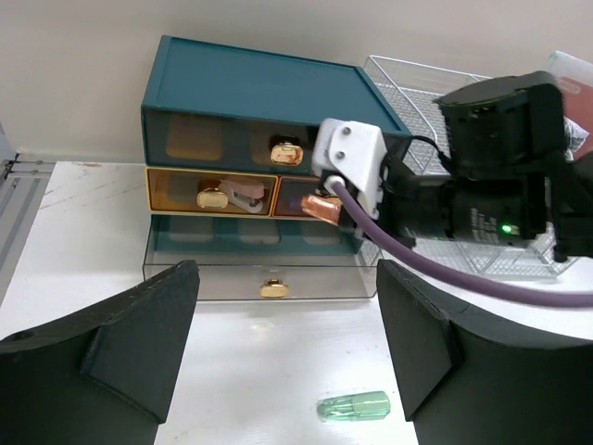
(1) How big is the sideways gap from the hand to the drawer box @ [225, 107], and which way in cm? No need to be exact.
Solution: 8 centimetres left
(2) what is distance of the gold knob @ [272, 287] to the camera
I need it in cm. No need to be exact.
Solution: 47 centimetres
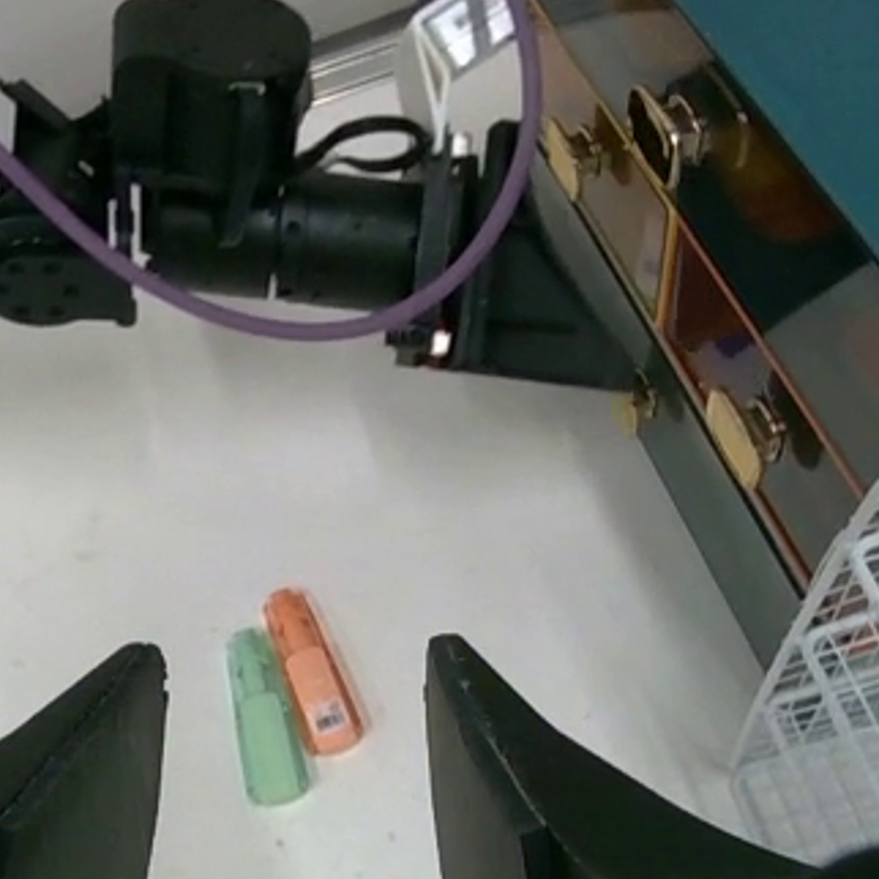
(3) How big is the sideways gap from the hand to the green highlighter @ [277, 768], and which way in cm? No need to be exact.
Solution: 2 centimetres left
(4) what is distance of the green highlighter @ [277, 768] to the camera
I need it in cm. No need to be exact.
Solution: 47 centimetres
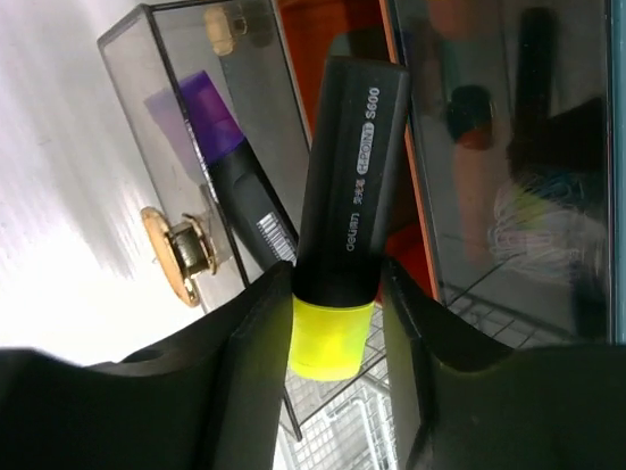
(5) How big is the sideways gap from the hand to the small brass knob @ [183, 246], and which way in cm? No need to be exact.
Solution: 5 centimetres left
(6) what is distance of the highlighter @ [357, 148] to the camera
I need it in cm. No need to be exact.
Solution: 12 centimetres
